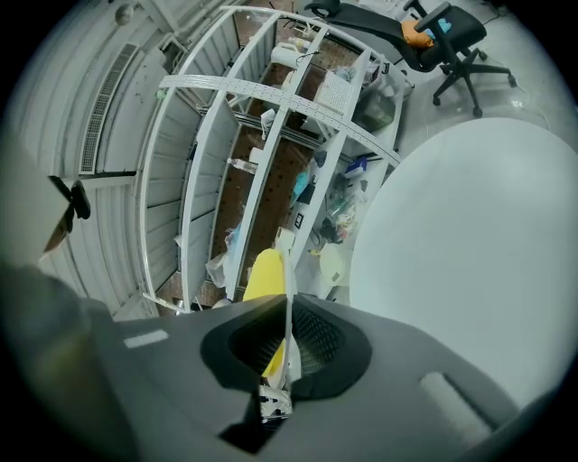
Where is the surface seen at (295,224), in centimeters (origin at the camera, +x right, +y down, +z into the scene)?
(4.3, -3.5, 113.5)

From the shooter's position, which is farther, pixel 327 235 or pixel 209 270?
pixel 327 235

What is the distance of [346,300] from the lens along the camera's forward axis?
1.093m

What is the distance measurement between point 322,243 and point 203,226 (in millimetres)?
1184

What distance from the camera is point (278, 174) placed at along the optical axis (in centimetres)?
139.1

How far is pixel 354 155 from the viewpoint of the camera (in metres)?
1.256

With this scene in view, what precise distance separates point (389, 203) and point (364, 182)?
0.914 metres

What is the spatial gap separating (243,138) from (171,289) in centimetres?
247.8

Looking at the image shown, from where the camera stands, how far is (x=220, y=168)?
1.163 meters

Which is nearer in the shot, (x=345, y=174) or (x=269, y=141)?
(x=269, y=141)

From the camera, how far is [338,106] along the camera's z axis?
0.712 m

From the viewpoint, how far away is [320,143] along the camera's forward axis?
1252 millimetres

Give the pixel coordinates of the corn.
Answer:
[263,272]

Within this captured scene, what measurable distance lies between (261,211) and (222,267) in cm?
71.1

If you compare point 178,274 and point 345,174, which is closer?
point 345,174

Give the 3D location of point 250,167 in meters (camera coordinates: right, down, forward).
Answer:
(-0.265, -0.406, 0.844)

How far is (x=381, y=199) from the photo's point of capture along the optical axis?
28.6 cm

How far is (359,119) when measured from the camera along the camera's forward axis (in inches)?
35.44
